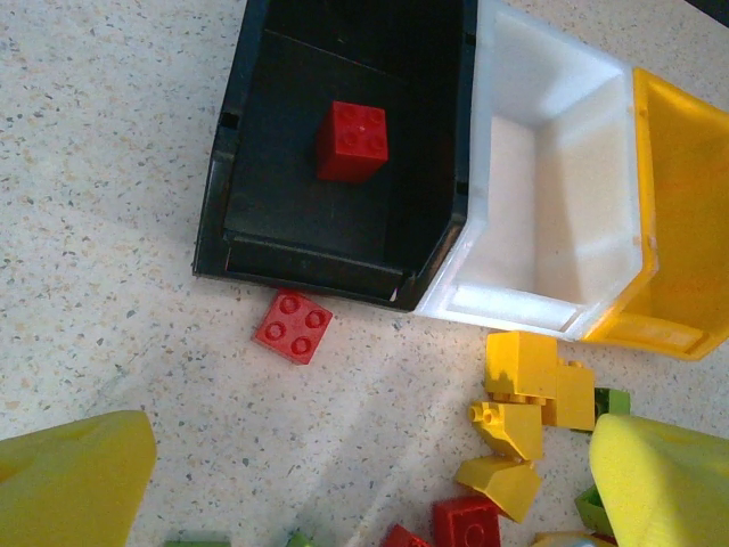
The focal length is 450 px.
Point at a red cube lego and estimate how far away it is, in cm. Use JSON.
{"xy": [353, 131], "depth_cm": 24.6}
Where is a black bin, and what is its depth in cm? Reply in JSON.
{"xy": [370, 242], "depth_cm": 27.8}
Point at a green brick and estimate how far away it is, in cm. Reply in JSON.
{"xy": [590, 509], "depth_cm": 29.3}
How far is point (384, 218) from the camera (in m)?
0.28
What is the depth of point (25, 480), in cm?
6.3
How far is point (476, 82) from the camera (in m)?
0.24
